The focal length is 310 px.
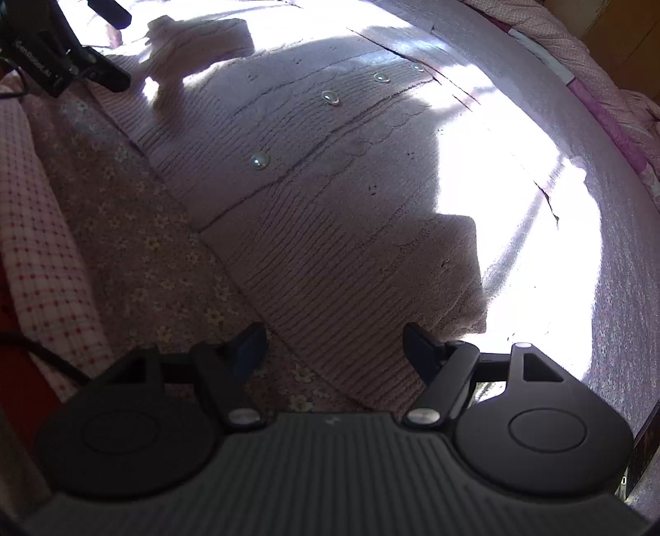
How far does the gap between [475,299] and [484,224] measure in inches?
2.47

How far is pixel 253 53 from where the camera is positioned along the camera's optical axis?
0.228m

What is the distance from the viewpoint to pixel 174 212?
157mm

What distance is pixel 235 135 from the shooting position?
187 mm

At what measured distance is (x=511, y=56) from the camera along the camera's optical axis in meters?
0.530

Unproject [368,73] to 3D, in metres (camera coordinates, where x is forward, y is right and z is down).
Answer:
(0.252, 0.032, -0.173)

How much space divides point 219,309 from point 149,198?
3.18 inches

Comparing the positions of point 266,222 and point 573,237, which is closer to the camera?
point 266,222

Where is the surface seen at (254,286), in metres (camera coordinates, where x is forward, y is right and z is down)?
(0.152, -0.041, 0.015)

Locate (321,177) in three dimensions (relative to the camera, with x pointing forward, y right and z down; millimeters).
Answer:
(190, -9, -50)

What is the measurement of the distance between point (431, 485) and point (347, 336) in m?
0.117

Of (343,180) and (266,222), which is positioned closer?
(266,222)

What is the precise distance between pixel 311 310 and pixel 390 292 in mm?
46

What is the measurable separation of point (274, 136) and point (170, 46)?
15.1 cm

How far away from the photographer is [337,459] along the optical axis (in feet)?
0.146

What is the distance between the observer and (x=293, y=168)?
0.614 ft

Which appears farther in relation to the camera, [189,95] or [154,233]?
[189,95]

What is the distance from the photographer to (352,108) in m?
0.224

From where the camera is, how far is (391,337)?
0.522 ft

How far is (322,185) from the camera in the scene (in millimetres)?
187

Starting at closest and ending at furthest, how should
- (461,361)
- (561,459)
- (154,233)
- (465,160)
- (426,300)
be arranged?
(561,459)
(461,361)
(154,233)
(426,300)
(465,160)

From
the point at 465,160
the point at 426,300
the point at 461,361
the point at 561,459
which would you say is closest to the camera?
the point at 561,459

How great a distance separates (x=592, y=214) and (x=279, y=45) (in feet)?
1.397
